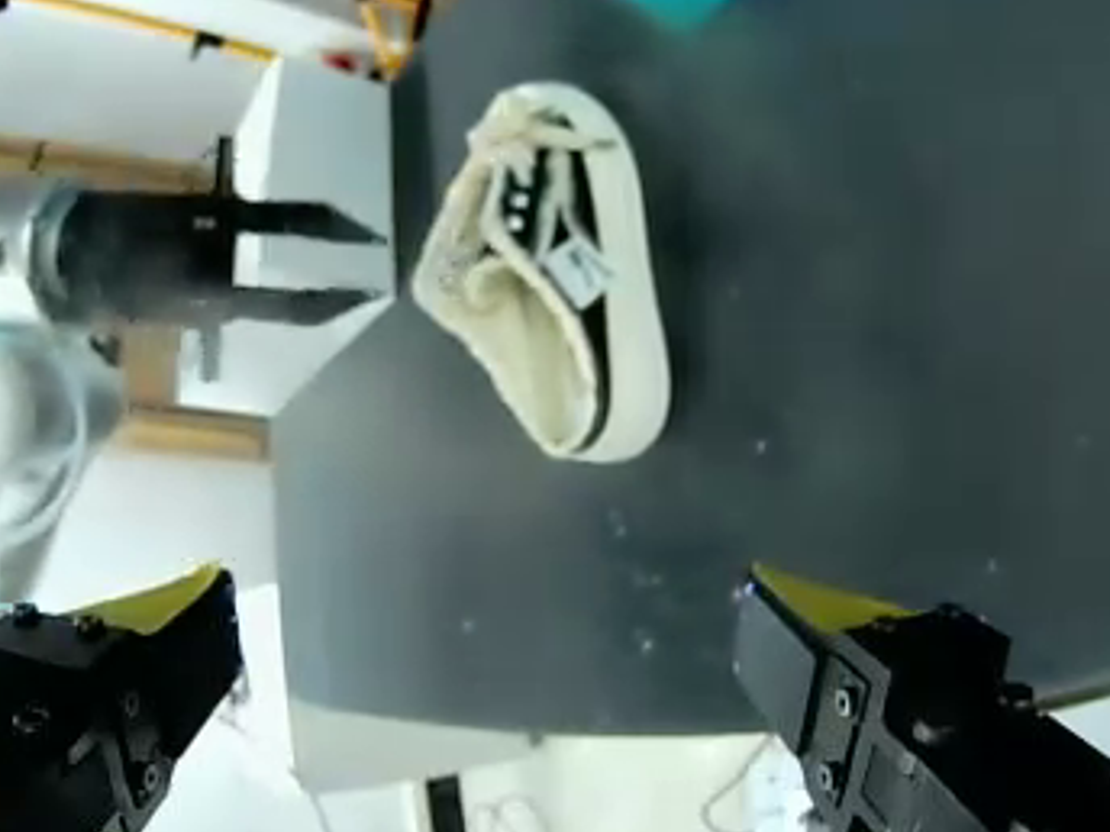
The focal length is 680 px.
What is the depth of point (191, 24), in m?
2.054
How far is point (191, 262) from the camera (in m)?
0.331
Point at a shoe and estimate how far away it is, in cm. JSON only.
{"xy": [537, 278], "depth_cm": 34.4}
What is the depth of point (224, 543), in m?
1.595
